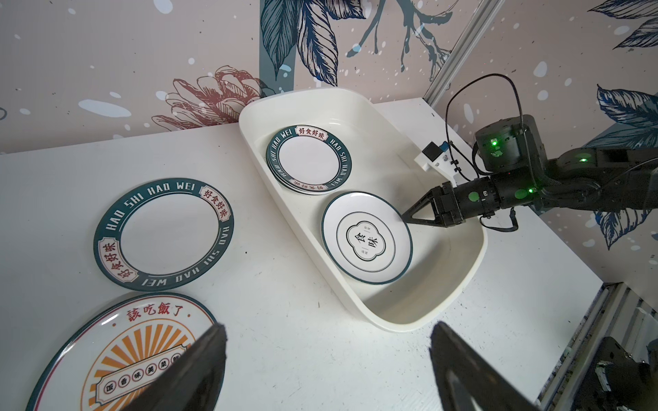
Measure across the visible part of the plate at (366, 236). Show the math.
Actual size ≈ 18.0 cm
Edges: (331, 202), (403, 273)
Size in the image = √((403 - 331)² + (273 - 202)²) = 101 px
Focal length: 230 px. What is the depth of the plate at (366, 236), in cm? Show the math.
Distance = focal length · actual size / size in the image = 230 · 18.0 / 101 = 41.0 cm
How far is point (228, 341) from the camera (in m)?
0.31
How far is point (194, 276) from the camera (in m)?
0.33
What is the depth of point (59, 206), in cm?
34.6
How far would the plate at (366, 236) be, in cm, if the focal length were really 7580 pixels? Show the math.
Distance = focal length · actual size / size in the image = 7580 · 18.0 / 101 = 1350.9 cm
